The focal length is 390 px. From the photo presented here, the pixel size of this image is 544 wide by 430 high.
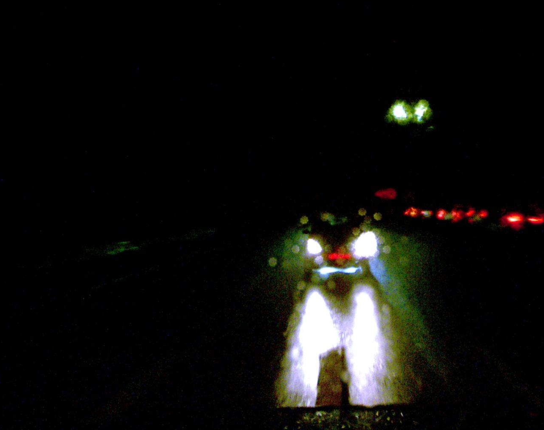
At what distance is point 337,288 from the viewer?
8.96m

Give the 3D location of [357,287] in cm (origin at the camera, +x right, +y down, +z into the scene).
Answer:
(188, 161, 849)

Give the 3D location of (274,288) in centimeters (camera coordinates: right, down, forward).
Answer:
(6, 157, 840)

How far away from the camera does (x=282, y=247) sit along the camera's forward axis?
17373mm

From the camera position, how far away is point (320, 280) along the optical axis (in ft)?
28.6

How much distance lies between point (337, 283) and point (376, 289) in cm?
143

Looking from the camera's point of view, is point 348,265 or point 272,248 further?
point 272,248

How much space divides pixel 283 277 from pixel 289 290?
171cm

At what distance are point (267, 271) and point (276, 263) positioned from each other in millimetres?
1401

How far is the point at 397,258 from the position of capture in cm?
1184

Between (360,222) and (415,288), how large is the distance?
12.3 feet

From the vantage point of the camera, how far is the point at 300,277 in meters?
9.42

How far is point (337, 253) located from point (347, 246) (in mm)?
288

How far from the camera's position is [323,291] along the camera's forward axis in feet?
28.6

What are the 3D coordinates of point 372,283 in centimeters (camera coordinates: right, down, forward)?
(215, 150, 822)

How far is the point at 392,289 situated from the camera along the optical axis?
762 centimetres

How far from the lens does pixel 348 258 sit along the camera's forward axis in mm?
8697

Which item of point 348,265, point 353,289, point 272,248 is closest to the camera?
point 353,289

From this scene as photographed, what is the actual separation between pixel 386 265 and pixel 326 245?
2.70 meters

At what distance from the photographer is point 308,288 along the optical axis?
809 cm

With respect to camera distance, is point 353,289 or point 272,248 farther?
point 272,248

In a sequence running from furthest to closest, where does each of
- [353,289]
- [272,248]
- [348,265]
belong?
[272,248], [348,265], [353,289]
